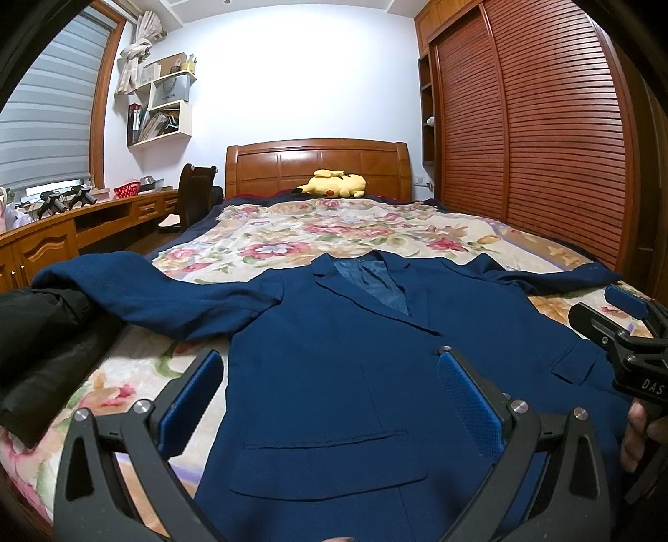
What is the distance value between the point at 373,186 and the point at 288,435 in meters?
1.927

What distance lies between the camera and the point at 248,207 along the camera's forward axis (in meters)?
1.544

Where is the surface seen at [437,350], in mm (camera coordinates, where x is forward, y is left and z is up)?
(268, -121, -84)

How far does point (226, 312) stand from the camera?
0.310m

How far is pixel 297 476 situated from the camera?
12.9cm

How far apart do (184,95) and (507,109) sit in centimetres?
216.8

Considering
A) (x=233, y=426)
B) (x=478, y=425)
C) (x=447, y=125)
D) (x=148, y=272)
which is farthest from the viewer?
(x=447, y=125)

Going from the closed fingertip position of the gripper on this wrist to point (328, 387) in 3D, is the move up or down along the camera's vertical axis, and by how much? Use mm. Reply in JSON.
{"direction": "down", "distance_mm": 68}

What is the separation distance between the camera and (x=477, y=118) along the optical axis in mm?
1077

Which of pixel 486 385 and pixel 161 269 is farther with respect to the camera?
pixel 161 269

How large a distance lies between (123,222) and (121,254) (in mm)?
1181

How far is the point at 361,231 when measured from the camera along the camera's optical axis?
0.993 m

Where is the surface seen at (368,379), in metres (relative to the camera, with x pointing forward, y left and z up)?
(0.235, -0.035, -0.100)

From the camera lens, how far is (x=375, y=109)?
5.828ft

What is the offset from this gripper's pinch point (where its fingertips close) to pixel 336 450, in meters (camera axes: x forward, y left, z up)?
(0.022, -0.004, -0.088)

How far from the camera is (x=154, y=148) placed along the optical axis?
1.629 metres

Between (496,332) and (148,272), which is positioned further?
(148,272)

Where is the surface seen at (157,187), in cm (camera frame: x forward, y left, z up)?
(174.3, 150.6, 77.6)

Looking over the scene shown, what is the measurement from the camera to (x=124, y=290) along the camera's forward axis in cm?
27.4

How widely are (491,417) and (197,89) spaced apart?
248.2 cm

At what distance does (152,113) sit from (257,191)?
3.932ft

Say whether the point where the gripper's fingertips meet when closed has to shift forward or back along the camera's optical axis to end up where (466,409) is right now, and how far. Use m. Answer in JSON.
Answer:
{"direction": "back", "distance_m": 0.054}

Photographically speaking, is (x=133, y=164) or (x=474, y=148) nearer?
(x=474, y=148)

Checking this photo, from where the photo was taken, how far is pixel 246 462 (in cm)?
13.6

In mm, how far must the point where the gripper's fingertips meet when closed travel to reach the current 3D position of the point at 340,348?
159

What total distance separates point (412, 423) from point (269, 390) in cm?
13.1

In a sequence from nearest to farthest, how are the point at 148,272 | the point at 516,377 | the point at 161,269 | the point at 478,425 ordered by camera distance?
the point at 478,425 → the point at 516,377 → the point at 148,272 → the point at 161,269
